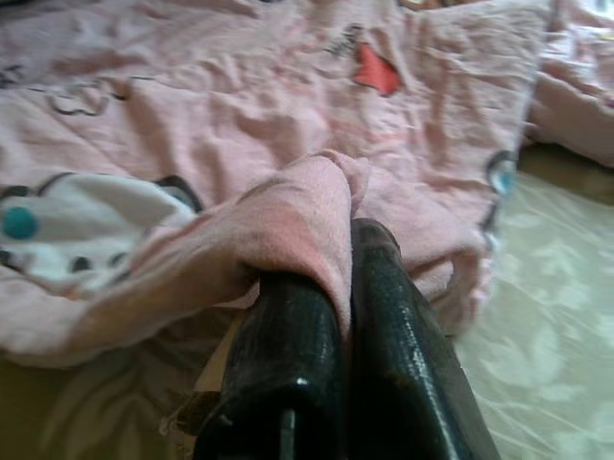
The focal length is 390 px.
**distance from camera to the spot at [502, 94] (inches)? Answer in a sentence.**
The spot at [502, 94] appears at a camera distance of 15.4 in.

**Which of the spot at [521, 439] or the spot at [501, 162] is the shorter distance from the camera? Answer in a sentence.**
Looking at the spot at [521, 439] and the spot at [501, 162], the camera sits closer to the spot at [521, 439].

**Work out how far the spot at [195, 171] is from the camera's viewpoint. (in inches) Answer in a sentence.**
Seen from the camera, the spot at [195, 171] lies at a depth of 14.2 in.

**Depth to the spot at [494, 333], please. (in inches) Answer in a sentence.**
Measured from the camera, the spot at [494, 333] is 12.9 in away.

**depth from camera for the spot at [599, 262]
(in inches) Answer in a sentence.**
Along the camera's viewing axis, the spot at [599, 262] is 14.7 in out.

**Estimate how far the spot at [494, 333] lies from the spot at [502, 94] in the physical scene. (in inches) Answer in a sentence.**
The real-world distance between the spot at [502, 94] and the spot at [494, 333] is approximately 9.5 in.

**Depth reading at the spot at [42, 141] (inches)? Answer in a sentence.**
The spot at [42, 141] has a depth from the camera of 14.0 in.

